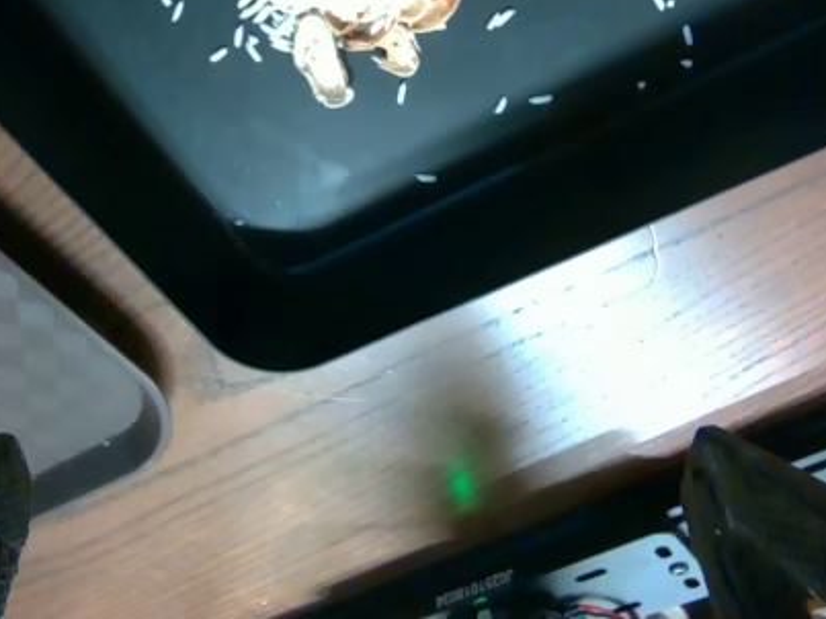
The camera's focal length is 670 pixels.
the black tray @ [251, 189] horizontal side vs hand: Left.
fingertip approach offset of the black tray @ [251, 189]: 136 mm.
